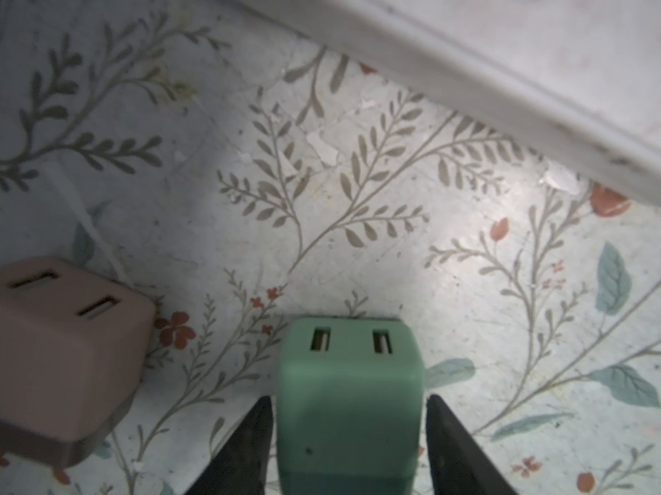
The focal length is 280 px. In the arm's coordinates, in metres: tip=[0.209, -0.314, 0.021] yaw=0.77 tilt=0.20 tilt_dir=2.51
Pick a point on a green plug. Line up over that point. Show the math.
Green plug: pixel (348, 369)
Where the gripper would land: (346, 414)
Offset right in the image ~ 0.002 m
Offset up in the image ~ 0.028 m
Image right, in the arm's axes = (cos(yaw), sin(yaw)) = (cos(0.77), sin(0.77)) = (0.718, 0.696)
Image up, in the arm's axes = (-sin(yaw), cos(yaw)) = (-0.696, 0.718)
Move = offset right * image right + offset up * image up = 0.002 * (0.718, 0.696) + 0.028 * (-0.696, 0.718) = (-0.018, 0.021) m
Goal = tip + move = (0.209, -0.314) + (-0.018, 0.021) = (0.191, -0.293) m
Length of the move = sqrt((-0.018)**2 + 0.021**2) = 0.028 m
Lined up already (within 0.02 m)? 0.028 >= 0.02, so no
